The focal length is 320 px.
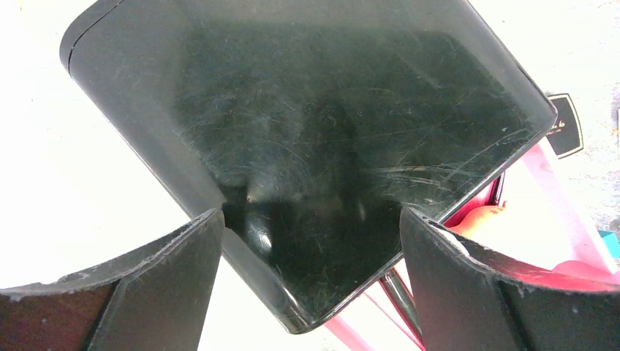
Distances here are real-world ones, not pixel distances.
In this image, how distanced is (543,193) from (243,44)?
0.683ft

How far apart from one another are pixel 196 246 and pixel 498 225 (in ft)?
0.618

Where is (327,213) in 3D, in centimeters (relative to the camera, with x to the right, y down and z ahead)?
(0.6, 1.8, 15.1)

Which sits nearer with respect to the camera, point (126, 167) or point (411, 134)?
point (411, 134)

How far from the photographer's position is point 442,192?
0.155 meters

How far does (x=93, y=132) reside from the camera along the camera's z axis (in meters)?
0.333

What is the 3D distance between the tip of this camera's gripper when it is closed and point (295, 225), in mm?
9

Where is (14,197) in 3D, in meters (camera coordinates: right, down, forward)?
(-0.316, 0.022, 0.330)

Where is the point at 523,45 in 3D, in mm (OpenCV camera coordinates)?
(228, -143, 342)

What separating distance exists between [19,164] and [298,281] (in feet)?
1.176

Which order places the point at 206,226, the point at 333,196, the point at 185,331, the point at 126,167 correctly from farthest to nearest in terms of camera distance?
the point at 126,167 > the point at 333,196 > the point at 206,226 > the point at 185,331

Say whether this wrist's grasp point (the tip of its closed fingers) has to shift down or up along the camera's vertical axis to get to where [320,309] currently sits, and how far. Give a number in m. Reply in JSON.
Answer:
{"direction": "down", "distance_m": 0.046}

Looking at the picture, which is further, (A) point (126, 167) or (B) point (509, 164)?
(A) point (126, 167)

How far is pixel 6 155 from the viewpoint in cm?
33.1

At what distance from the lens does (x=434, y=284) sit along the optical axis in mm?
105

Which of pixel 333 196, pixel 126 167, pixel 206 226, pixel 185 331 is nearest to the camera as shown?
pixel 185 331

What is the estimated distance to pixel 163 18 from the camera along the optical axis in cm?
14.0

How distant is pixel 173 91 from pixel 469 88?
0.140 metres

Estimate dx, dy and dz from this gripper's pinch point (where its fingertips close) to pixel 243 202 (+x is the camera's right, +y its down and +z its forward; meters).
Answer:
(-0.032, -0.006, 0.001)

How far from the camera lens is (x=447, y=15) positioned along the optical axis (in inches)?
5.98

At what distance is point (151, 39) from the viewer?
14.0 cm

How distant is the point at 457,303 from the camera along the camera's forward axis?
0.089m

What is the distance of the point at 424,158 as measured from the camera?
15.3 cm

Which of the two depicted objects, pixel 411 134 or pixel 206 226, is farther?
pixel 411 134

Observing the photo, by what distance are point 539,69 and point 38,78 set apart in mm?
539

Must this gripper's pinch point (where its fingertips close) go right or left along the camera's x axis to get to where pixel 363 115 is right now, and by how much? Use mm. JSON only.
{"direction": "right", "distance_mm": 25}
